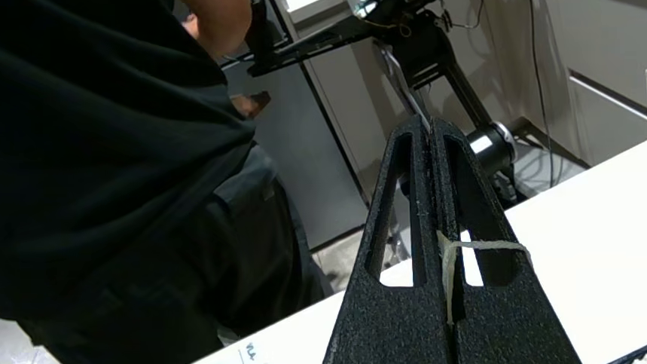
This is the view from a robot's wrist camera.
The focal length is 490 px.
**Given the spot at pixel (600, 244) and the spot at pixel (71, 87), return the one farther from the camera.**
The spot at pixel (71, 87)

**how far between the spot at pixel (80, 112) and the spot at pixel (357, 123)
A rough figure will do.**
1303 mm

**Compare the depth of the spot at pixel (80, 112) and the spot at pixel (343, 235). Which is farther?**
The spot at pixel (343, 235)

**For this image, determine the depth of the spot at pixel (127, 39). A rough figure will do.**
551 mm

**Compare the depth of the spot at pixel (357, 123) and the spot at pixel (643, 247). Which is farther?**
The spot at pixel (357, 123)

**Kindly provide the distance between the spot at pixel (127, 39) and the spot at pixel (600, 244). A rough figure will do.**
518 mm

